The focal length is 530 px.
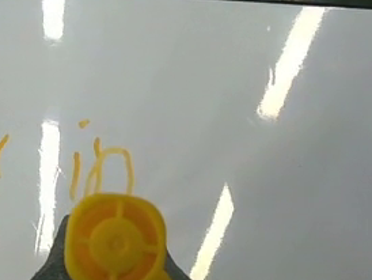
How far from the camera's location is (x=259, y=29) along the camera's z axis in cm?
22.6

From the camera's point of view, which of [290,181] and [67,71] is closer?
[290,181]

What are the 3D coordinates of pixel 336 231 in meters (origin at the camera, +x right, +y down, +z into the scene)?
(0.061, 0.038, 0.224)

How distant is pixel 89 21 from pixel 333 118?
0.382 ft

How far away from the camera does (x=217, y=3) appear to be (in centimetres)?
23.0

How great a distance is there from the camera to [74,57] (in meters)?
0.250

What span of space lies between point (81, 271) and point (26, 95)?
193mm

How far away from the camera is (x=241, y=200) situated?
23.4cm

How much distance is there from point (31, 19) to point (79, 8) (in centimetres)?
2.6

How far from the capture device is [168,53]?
23.7 cm

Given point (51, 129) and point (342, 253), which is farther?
point (51, 129)

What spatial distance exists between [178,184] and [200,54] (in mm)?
58

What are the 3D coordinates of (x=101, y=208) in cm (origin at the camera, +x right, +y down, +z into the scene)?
(-1.3, 1.1, 8.3)

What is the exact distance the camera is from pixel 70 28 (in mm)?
249

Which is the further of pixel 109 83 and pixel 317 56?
pixel 109 83

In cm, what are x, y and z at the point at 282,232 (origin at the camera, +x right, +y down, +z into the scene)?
(4.1, 4.0, 23.0)

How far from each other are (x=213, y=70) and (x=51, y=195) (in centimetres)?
10.1

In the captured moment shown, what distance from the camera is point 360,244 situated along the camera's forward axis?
22.2 cm

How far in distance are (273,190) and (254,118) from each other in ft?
0.103

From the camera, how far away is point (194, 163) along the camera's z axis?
0.238 m

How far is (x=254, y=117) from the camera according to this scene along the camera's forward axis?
0.753 ft
